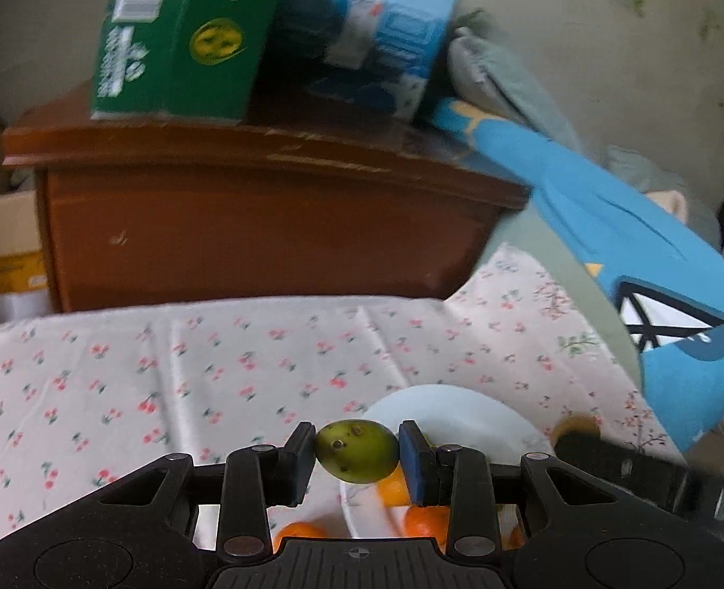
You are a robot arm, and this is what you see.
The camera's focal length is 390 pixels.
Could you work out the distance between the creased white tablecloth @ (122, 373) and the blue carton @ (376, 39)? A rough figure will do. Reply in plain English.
~19 in
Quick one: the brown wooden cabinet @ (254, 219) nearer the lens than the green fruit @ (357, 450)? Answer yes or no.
No.
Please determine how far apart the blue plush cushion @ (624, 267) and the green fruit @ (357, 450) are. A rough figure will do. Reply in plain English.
I get 12 in.
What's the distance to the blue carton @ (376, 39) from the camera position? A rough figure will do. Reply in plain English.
I'd estimate 17 in.
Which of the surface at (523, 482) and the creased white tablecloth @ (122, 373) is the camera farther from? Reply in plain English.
The creased white tablecloth @ (122, 373) is the more distant one.
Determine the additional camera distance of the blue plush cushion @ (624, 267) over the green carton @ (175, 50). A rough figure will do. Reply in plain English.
Approximately 4 in.
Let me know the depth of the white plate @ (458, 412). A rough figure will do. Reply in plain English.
12 in or so.
